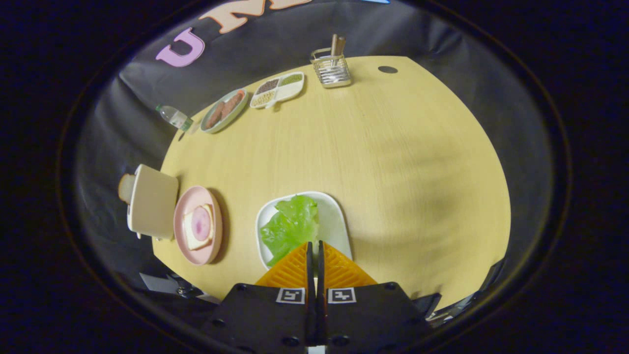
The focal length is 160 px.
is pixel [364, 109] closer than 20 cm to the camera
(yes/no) No
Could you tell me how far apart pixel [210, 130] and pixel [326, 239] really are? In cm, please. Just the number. 47.0
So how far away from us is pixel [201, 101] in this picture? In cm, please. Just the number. 57.0
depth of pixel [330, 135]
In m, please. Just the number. 0.288
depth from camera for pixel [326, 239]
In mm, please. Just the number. 218
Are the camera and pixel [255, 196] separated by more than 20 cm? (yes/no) Yes
